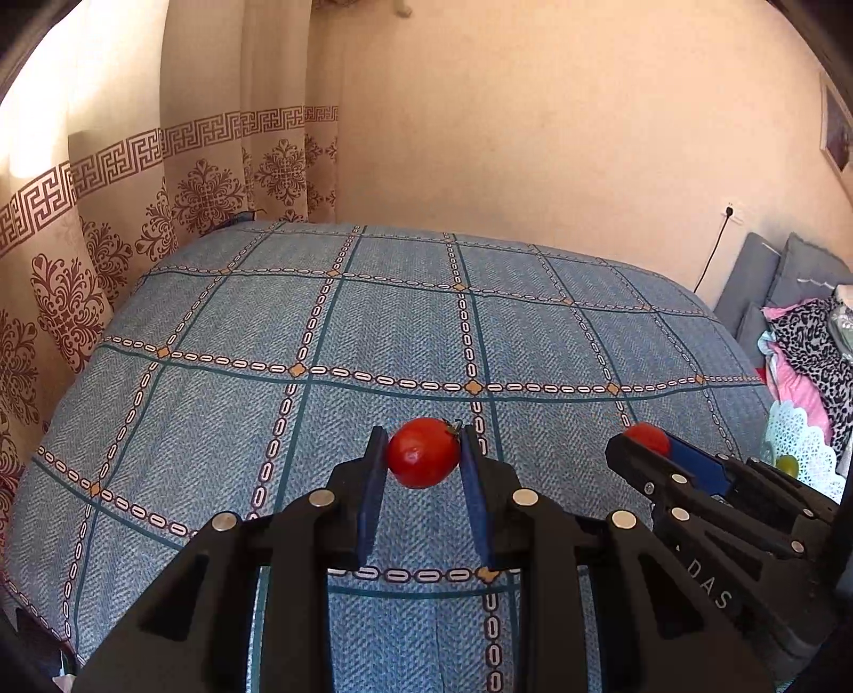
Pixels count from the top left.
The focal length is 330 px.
Q: How wide must the gripper open to fit around the red tomato at pixel 425,448?
A: Approx. 0.027 m.
Q: Depth of the red tomato at pixel 425,448 from the viewer?
A: Approx. 0.108 m.
Q: Any idea how far the blue patterned bedspread at pixel 250,367 is from the red tomato at pixel 425,448?
A: Approx. 0.169 m.
